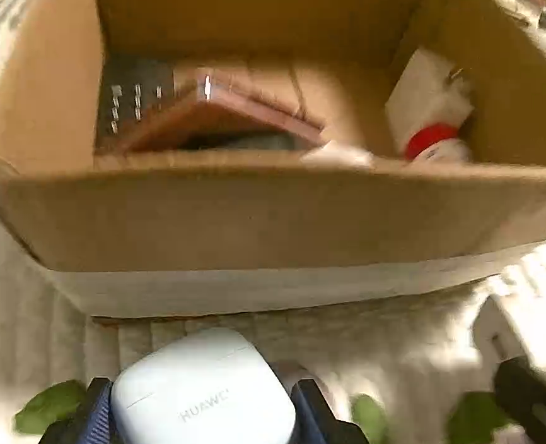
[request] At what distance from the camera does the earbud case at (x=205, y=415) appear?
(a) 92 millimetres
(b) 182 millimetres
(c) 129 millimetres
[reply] (a)
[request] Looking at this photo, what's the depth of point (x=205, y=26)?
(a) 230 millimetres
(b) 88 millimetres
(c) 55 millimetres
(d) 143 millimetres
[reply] (a)
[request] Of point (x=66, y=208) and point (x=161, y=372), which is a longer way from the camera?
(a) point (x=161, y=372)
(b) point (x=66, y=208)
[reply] (a)
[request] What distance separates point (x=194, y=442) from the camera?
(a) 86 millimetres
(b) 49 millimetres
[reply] (a)
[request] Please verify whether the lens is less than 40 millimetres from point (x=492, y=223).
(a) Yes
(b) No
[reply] (b)
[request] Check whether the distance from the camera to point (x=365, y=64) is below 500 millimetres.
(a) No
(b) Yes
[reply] (b)
